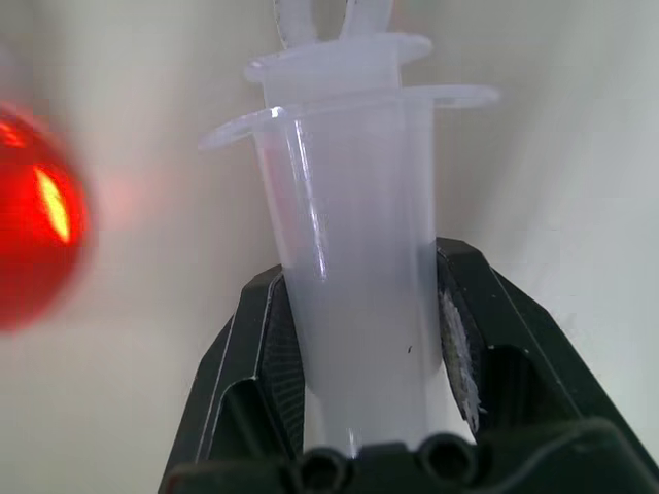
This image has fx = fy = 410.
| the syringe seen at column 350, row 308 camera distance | 8.1 cm. |
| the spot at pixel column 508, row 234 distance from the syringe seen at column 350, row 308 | 4.8 cm. |
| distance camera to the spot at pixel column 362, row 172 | 7.4 cm. |
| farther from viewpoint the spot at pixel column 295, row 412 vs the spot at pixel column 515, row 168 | The spot at pixel column 515, row 168. |
